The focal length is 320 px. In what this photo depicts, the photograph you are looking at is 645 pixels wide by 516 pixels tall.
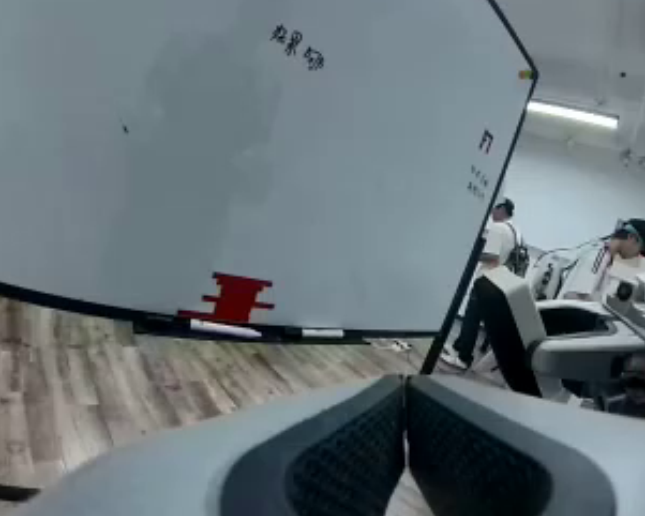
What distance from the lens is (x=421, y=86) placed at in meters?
0.61

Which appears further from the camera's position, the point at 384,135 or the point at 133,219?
the point at 384,135

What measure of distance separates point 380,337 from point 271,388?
1237mm

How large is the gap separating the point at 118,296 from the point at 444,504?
0.53 metres

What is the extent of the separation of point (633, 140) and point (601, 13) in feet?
5.92

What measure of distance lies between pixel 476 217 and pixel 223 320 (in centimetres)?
73.5

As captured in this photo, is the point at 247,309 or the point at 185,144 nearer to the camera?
the point at 185,144

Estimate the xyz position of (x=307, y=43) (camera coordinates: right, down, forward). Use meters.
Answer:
(-0.040, -0.350, 0.475)

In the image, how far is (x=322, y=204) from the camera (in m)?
0.61

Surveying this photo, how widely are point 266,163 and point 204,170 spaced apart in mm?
99

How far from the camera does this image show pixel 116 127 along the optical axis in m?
0.40

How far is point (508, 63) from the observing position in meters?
0.72

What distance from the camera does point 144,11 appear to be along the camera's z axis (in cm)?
35.7

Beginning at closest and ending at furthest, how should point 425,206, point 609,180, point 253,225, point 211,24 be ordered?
1. point 211,24
2. point 253,225
3. point 425,206
4. point 609,180

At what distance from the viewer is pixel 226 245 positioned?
54.1 cm

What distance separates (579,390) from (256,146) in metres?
0.53

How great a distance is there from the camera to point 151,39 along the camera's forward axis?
37.7 cm

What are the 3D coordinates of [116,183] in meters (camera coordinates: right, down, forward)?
(-0.290, -0.096, 0.429)

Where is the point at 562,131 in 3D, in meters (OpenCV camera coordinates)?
(3.319, -1.774, 3.499)

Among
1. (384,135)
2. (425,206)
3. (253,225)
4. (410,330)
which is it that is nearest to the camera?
(253,225)

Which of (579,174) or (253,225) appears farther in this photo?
(579,174)

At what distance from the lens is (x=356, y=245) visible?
68.3cm

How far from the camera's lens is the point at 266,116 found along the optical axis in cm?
49.6
